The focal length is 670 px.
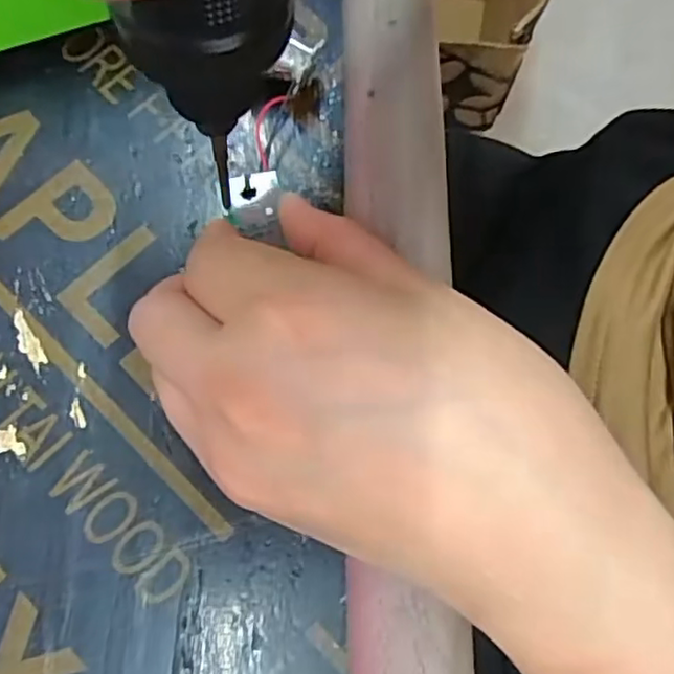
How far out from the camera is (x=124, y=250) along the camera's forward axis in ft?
0.69

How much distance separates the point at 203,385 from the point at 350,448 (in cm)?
3.3

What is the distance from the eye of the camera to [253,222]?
0.664ft

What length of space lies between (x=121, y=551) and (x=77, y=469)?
0.089 ft

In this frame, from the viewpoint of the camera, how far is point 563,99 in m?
1.19

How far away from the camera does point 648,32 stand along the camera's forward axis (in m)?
1.19

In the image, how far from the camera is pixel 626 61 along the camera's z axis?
120.1 centimetres

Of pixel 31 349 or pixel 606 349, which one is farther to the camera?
pixel 606 349

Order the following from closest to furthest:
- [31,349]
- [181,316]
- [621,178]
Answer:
[181,316], [31,349], [621,178]

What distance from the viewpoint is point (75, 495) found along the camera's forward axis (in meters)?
0.19

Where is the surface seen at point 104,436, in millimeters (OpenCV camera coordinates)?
(-69, 30, 193)

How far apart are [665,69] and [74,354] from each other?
1269 millimetres

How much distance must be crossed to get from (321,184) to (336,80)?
0.133ft

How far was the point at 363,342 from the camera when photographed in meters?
0.14

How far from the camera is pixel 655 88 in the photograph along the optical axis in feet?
3.96

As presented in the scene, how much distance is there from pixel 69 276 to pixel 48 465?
5.9 centimetres

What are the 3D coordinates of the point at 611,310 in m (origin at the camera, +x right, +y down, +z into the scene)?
(0.108, -0.010, 0.276)

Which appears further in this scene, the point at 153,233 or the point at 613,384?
the point at 613,384

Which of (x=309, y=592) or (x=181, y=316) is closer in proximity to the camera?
(x=181, y=316)

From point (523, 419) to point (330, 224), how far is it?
79 millimetres

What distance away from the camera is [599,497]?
0.14m

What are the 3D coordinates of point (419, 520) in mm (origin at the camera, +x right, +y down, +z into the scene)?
(17, 39, 144)

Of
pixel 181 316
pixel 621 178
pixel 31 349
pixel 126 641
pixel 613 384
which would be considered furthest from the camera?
pixel 621 178
